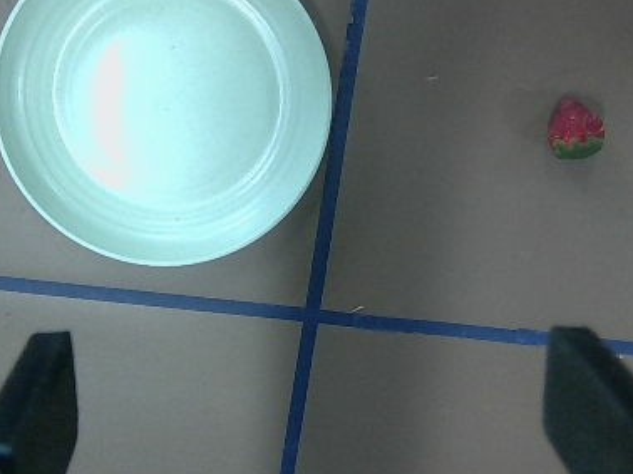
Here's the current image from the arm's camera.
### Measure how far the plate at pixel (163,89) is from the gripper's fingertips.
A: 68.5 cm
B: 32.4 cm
B: 32.4 cm

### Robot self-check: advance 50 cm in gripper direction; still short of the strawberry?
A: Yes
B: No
B: No

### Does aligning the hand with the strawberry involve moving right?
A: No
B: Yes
B: Yes

